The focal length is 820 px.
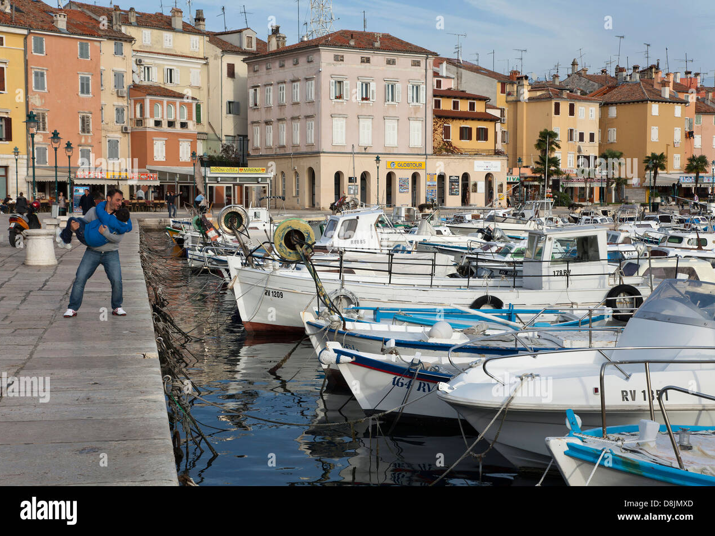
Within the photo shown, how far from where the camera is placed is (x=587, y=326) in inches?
488

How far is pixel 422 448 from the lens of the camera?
1053 cm

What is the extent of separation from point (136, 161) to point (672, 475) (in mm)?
62481

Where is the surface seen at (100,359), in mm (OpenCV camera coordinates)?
(-2960, 1048, 9442)

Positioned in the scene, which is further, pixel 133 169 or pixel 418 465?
pixel 133 169

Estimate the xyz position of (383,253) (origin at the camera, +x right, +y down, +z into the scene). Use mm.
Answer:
(728, -395, 22673)

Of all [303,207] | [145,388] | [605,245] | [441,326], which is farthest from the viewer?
[303,207]

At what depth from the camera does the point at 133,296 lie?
1494cm

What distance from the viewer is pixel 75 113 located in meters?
60.9

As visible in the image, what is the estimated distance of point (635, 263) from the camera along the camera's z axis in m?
19.8

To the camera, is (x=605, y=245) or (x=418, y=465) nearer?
(x=418, y=465)

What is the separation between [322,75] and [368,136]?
5992 millimetres

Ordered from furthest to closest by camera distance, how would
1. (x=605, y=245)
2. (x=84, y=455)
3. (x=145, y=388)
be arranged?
(x=605, y=245) > (x=145, y=388) > (x=84, y=455)

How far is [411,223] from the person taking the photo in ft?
136

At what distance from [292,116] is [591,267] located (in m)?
49.7

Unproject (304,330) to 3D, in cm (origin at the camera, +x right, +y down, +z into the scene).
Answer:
(-119, 139, 1831)

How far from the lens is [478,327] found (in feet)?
41.3

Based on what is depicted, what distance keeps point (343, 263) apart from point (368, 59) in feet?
144

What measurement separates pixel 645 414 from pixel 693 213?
52.2 metres

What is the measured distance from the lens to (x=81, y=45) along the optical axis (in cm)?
6101

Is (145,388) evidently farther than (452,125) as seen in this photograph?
No

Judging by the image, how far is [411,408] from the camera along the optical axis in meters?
11.0

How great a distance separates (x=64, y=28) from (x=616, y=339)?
57096 mm
